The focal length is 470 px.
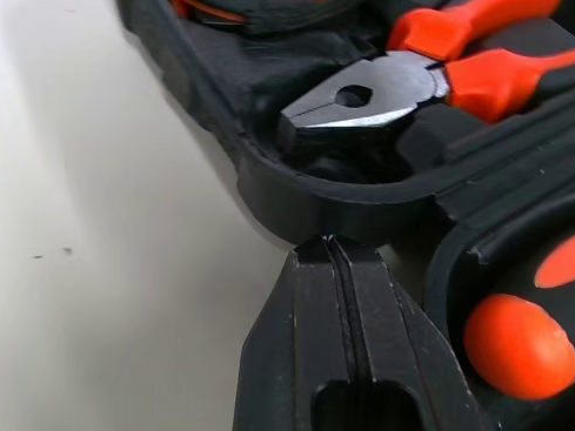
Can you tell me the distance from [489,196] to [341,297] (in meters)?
0.045

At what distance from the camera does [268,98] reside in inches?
4.30

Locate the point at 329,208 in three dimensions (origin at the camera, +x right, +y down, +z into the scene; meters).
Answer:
(0.008, -0.001, 0.092)

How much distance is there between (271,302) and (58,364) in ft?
0.144

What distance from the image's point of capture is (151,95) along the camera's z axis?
0.425ft

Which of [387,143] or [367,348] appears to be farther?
[387,143]

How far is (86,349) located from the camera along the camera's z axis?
0.088 m

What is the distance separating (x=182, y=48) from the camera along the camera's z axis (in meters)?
0.112

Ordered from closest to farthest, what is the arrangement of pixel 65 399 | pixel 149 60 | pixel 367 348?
pixel 367 348 → pixel 65 399 → pixel 149 60

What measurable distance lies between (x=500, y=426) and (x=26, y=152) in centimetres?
11.8

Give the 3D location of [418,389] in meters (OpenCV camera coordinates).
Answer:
(0.016, 0.022, 0.057)

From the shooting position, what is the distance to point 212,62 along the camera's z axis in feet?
0.365

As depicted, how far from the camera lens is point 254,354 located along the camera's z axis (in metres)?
0.063

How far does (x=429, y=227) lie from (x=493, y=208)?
0.51 inches

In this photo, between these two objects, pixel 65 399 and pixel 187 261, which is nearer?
pixel 65 399

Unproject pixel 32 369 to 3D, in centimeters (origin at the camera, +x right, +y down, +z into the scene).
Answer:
(-4.7, 2.8, 8.4)

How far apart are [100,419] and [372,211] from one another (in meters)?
0.063

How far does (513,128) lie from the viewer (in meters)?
0.105

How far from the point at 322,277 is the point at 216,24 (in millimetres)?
78

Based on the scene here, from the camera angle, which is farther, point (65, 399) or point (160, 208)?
point (160, 208)

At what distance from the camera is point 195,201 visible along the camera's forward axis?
4.39 inches

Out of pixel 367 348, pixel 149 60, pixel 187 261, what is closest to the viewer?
pixel 367 348

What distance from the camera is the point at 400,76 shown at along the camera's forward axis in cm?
11.6
